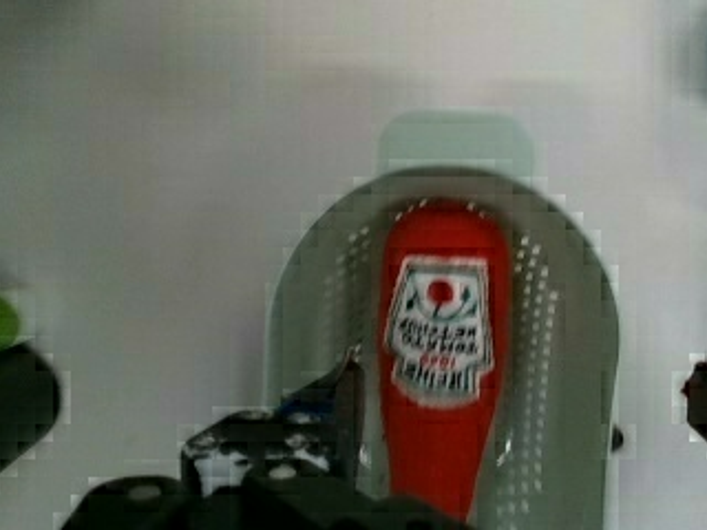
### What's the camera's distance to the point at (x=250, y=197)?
roughly 39.2 centimetres

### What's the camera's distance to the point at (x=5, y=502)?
roughly 37.9 centimetres

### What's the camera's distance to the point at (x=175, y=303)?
roughly 38.8 centimetres

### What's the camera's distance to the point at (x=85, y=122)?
roughly 39.5 centimetres

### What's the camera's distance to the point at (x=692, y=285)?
roughly 38.3 centimetres

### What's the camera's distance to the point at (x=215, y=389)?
roughly 38.2 centimetres

